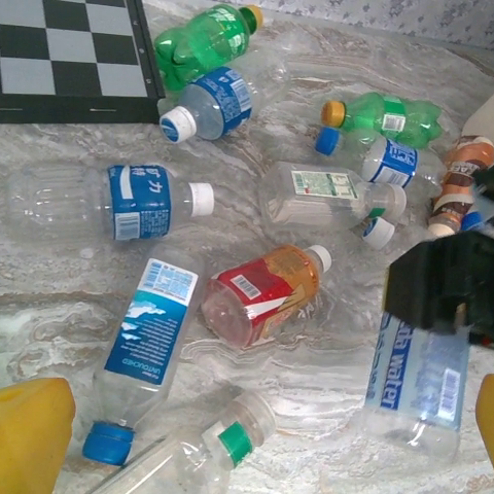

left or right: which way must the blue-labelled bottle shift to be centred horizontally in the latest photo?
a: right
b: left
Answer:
a
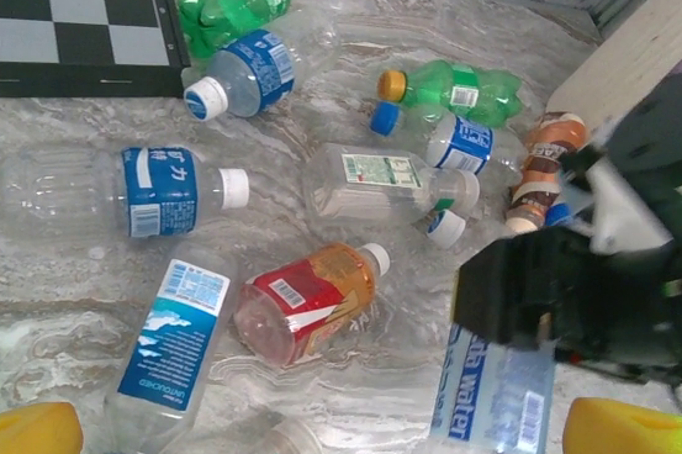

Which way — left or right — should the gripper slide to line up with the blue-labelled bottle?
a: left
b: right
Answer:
a
